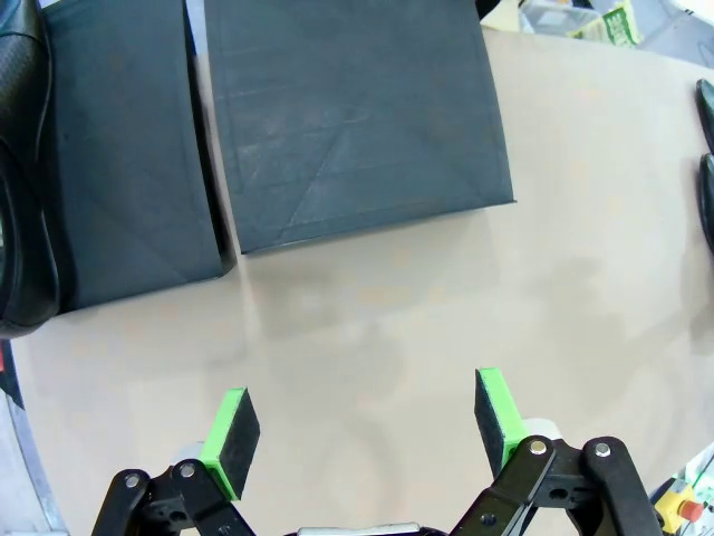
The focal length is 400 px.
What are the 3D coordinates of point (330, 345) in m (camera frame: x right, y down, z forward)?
(-0.023, 0.059, 0.332)

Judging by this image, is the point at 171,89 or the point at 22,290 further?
the point at 171,89

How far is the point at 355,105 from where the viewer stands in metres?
0.27

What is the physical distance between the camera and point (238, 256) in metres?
0.33

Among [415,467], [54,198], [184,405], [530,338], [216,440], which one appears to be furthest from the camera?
[530,338]

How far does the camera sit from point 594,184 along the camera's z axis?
0.39 meters

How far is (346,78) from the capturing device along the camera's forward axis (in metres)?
0.27

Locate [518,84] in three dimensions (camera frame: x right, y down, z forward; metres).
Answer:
(0.174, -0.207, 0.386)

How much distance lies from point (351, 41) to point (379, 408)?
0.959ft

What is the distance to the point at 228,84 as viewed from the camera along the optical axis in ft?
0.82

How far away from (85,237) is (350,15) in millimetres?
250

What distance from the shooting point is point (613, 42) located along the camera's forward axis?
1.22 metres

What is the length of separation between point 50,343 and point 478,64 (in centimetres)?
44.2

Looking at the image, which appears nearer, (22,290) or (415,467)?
(22,290)

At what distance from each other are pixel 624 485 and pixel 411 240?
291 mm

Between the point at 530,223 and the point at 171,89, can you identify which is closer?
the point at 171,89

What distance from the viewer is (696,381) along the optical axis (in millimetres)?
393

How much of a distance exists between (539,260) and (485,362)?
0.369 ft

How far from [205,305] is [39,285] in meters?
0.14

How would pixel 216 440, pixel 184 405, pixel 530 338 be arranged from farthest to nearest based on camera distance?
pixel 530 338, pixel 184 405, pixel 216 440

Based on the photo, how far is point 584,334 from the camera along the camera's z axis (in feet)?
1.21

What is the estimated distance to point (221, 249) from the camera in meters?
0.27

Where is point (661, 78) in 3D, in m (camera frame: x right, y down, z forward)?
(0.453, -0.293, 0.433)
